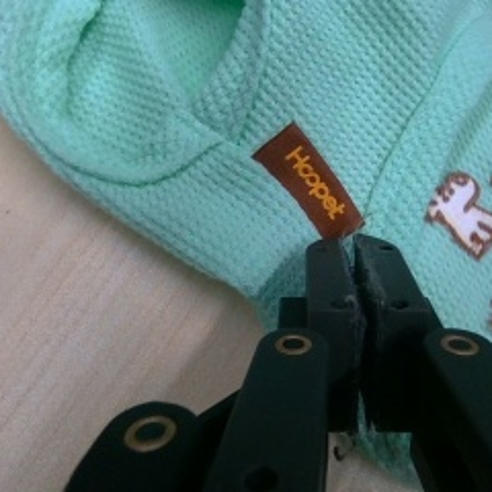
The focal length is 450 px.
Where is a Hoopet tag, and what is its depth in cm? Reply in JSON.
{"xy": [308, 187], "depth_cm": 10.0}
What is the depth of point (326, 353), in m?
0.068
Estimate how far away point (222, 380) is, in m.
0.103
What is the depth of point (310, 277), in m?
0.084
